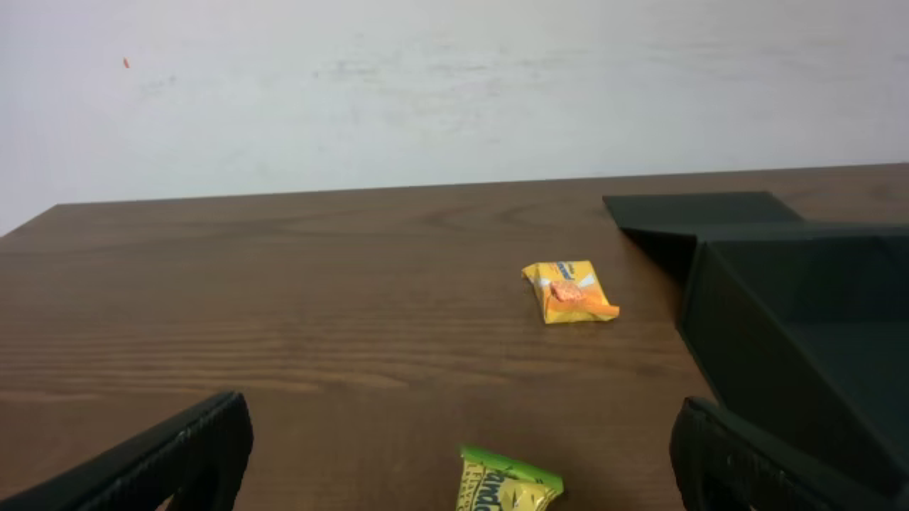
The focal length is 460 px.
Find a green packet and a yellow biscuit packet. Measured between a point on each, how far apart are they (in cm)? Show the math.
Green packet: at (506, 484), depth ≈ 21.9 cm
Yellow biscuit packet: at (565, 284), depth ≈ 37.0 cm
Gap in the image plane ≈ 10.7 cm
Depth gap = 37.0 - 21.9 = 15.1 cm
Distance = √(gap in the image plane² + depth gap²) = √(10.7² + 15.1²) = 18.5 cm
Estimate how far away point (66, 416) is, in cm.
31.1
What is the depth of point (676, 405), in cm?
29.8
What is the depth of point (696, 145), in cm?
61.0
